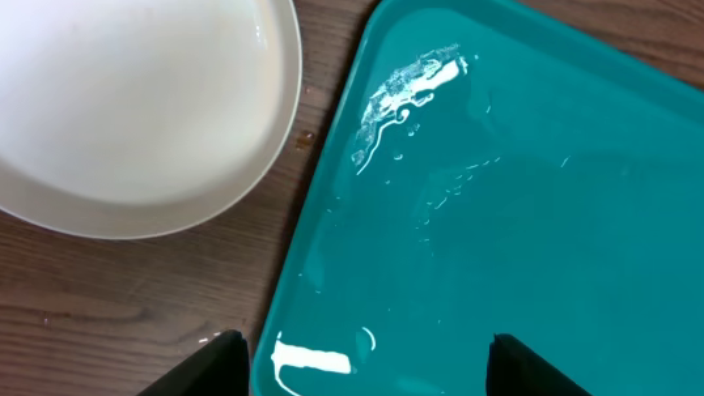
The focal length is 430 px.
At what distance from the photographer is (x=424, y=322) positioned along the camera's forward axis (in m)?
0.297

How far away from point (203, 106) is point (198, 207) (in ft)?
0.183

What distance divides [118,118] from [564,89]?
10.60 inches

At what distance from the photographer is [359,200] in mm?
269

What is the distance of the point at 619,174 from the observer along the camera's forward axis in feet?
0.966

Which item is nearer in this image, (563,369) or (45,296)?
(45,296)

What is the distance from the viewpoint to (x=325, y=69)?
250 millimetres

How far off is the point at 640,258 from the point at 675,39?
0.158 m

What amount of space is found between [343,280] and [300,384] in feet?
0.270

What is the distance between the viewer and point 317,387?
29.6 centimetres

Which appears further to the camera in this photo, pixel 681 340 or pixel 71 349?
pixel 681 340

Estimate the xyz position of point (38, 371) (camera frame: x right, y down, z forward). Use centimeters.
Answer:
(-19.2, 10.7, 26.4)

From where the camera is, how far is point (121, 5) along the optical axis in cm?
22.0

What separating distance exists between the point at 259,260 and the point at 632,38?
0.285 m

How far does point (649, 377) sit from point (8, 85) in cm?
49.0

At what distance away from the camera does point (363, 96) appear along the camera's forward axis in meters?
0.254

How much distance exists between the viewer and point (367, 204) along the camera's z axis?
270 mm

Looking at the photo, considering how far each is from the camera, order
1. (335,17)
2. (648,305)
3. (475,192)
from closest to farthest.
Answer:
(335,17)
(475,192)
(648,305)

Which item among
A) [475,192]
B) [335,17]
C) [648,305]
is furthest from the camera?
[648,305]

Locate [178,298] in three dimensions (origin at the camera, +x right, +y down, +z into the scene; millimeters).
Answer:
(-108, 63, 267)

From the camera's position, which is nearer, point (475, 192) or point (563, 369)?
point (475, 192)

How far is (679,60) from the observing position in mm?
284

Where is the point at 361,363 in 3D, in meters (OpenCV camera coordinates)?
(0.007, 0.117, 0.298)
